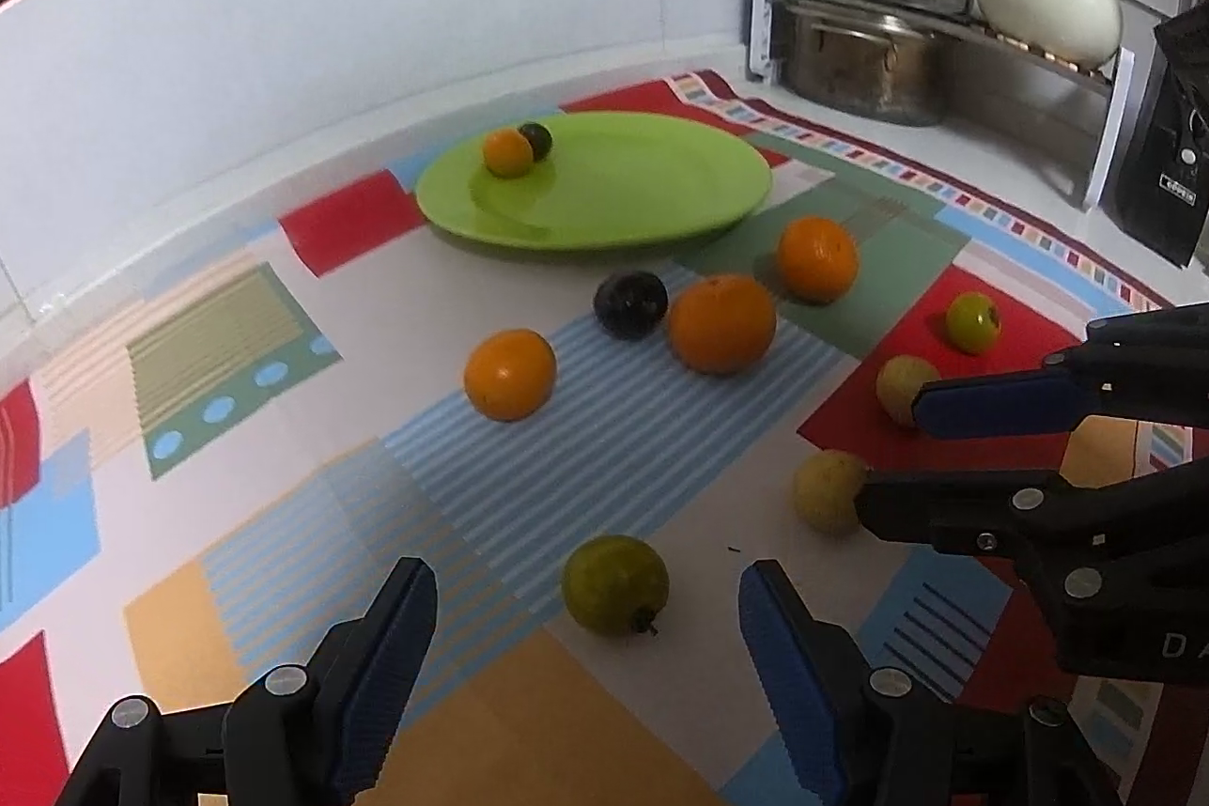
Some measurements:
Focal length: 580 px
The plate at column 622, row 179 is how far from the camera?
[a] 353 mm [b] 172 mm
Answer: [a] 353 mm
how wide would u say the green fruit at column 617, row 581 is
[a] 28 mm [b] 13 mm
Answer: [a] 28 mm
If you measured from the camera, would the dark round fruit at column 627, row 302 or the green fruit at column 617, row 581 be closer?
[a] the green fruit [b] the dark round fruit
Answer: [a] the green fruit
